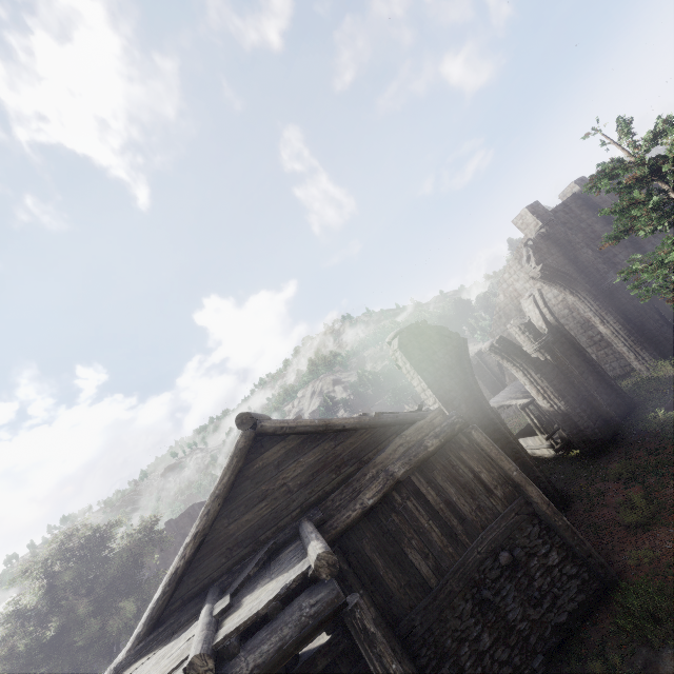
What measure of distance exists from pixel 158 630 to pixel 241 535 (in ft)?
7.29

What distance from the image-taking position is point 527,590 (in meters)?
7.68

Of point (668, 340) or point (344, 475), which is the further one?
point (668, 340)

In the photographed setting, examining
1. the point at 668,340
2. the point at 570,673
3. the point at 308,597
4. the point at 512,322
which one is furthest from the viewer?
the point at 668,340

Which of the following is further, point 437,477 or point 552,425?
point 552,425

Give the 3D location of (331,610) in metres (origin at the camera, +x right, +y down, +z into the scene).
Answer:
(-0.09, 4.42, 5.45)

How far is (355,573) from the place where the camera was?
744 centimetres

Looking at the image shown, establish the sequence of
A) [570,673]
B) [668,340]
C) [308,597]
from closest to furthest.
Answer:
1. [308,597]
2. [570,673]
3. [668,340]

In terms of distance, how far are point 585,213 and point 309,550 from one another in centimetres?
2570

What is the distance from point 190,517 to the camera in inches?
2352

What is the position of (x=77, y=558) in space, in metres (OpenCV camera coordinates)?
(-15.11, 12.90, 19.61)

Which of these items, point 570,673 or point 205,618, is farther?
point 570,673

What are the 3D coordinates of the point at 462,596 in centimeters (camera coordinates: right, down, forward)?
(280, 578, 750)

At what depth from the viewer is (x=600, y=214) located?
8.84m

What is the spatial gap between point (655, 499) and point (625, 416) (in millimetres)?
7352

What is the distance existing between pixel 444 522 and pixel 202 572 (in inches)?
221

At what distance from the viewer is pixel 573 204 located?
21953 millimetres

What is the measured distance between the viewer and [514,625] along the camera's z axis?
7402 millimetres

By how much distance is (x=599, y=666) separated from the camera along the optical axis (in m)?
6.27

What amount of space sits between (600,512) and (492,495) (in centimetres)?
501

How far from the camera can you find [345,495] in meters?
8.19

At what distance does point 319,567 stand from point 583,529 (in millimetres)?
9260

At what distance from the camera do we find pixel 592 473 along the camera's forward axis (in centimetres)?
1284
